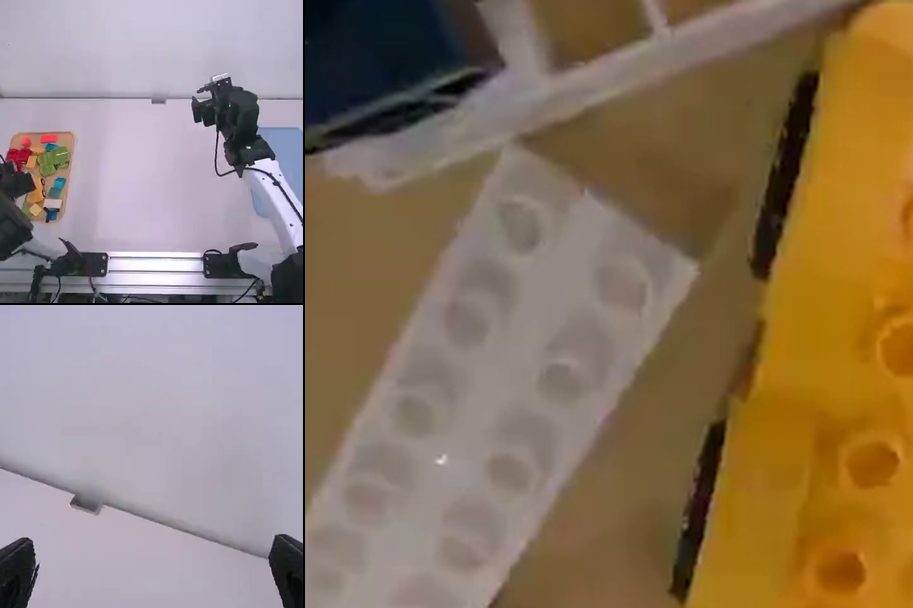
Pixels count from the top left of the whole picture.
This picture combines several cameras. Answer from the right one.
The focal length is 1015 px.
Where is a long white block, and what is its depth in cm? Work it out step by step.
Position in the image: (469, 438)
Endpoints: (371, 393), (548, 504)
Size in pixels = sqrt((548 - 371)^2 + (504 - 393)^2) = 209 px
True size ≈ 3.2 cm
Depth = focal length * true size / size in pixels = 1015 * 3.2 / 209 = 15.5 cm
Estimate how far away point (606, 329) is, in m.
0.148
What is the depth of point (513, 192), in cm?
14.2
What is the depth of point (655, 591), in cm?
17.1
